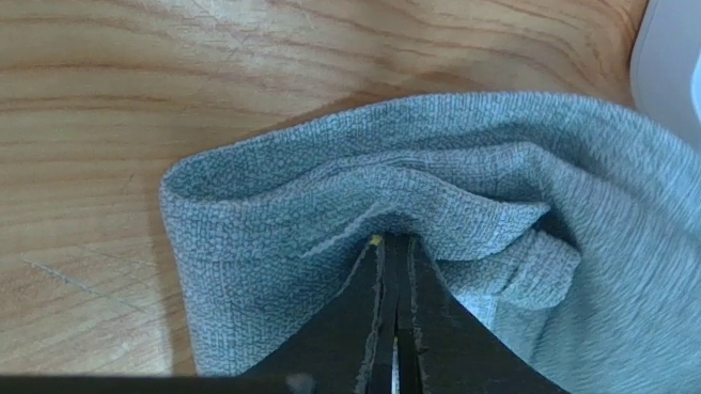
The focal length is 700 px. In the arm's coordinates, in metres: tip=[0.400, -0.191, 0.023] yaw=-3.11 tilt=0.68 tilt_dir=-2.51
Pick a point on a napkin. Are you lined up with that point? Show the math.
Napkin: pixel (510, 183)
Where the gripper would land if lowered straight down: (368, 226)
Offset right in the image ≈ 0.021 m
Offset up in the image ≈ 0.015 m
Image right, in the arm's axes = (cos(yaw), sin(yaw)) = (cos(-3.11), sin(-3.11)) = (-1.000, -0.032)
Image up, in the arm's axes = (-sin(yaw), cos(yaw)) = (0.032, -1.000)
Move = offset right · image right + offset up · image up = 0.021 · (-1.000, -0.032) + 0.015 · (0.032, -1.000) = (-0.021, -0.016) m
Target = tip + move = (0.400, -0.191) + (-0.021, -0.016) = (0.379, -0.207) m
Distance to move = √((-0.021)² + (-0.016)²) = 0.026 m
Lined up (within 0.02 m)? 0.026 ≥ 0.02, so no
